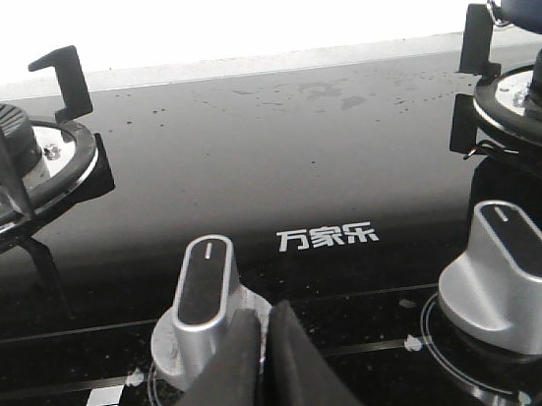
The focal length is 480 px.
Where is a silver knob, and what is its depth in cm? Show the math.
Location: (505, 291)
Edges: (487, 342), (541, 234)
Span in pixels = √((541 − 487)² + (342 − 234)²) = 121 px
Real span ≈ 3.8 cm
Depth = focal length × real span / span in pixels = 480 × 3.8 / 121 = 15.1 cm
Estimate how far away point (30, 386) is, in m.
0.17
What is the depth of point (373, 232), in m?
0.23
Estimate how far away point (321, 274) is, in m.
0.21
